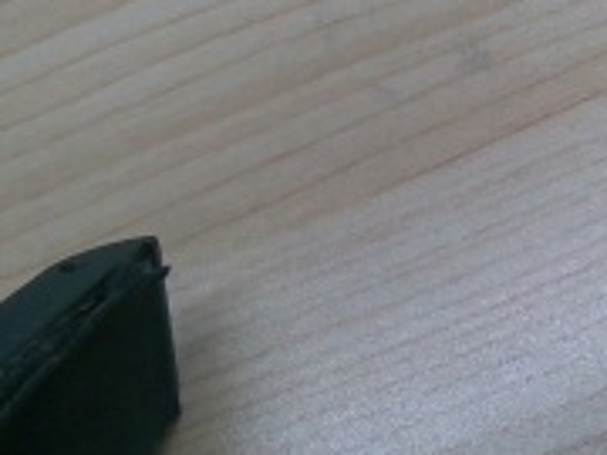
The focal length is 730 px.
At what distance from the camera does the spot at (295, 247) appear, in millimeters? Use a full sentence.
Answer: The spot at (295, 247) lies at roughly 110 mm from the camera.
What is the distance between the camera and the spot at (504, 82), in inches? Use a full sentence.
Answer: The distance between the lens and the spot at (504, 82) is 4.6 in.
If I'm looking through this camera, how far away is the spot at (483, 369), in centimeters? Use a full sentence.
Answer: The distance between the lens and the spot at (483, 369) is 9.7 cm.
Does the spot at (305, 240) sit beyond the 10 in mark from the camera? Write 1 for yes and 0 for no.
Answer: 0
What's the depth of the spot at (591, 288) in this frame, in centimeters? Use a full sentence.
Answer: The depth of the spot at (591, 288) is 9.9 cm.
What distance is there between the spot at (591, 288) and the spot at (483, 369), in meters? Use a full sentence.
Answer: The direct distance between the spot at (591, 288) and the spot at (483, 369) works out to 0.019 m.
